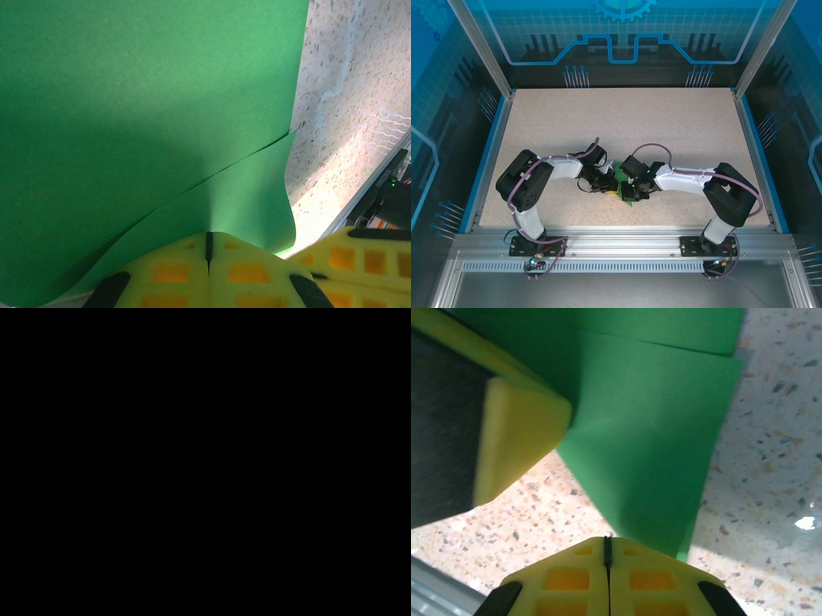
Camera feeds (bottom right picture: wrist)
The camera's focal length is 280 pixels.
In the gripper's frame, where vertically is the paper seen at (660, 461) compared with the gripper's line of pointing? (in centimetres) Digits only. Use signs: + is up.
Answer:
+2.9
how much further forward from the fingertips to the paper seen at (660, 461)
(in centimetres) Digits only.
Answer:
1.1
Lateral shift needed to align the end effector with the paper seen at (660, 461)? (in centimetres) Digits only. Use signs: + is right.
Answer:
+1.7
